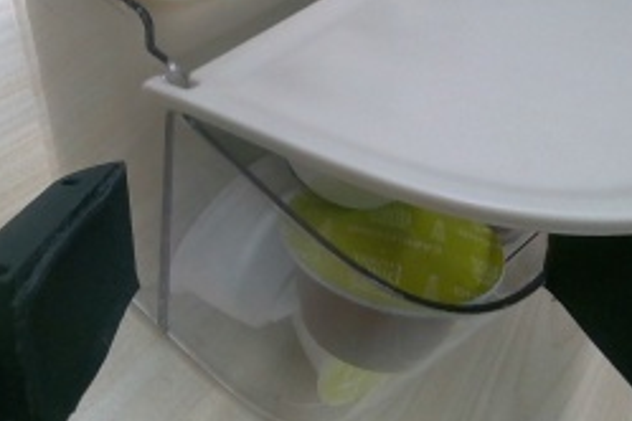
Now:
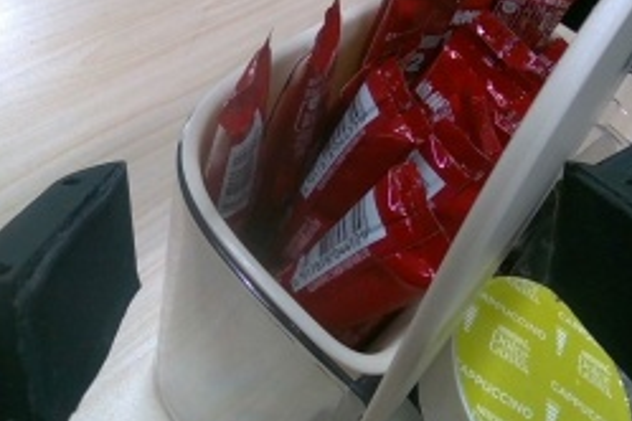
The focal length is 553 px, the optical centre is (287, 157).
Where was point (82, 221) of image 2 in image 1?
on the gripper
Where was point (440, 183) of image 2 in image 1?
out of view
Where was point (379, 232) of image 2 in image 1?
out of view
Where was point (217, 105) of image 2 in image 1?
out of view
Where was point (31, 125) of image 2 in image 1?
out of view
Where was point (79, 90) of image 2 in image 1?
out of view
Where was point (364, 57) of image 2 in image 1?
out of view
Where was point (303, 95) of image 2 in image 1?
out of view
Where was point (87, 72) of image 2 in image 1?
out of view
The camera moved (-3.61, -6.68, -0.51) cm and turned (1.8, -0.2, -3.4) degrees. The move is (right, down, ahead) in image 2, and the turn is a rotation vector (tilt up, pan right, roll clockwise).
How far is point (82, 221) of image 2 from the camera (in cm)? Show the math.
Match in image 1: it moves with the camera, so can't triangulate
Depth: about 8.1 cm
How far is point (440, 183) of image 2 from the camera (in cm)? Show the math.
Match in image 1: out of view, so can't triangulate
Depth: about 12.7 cm
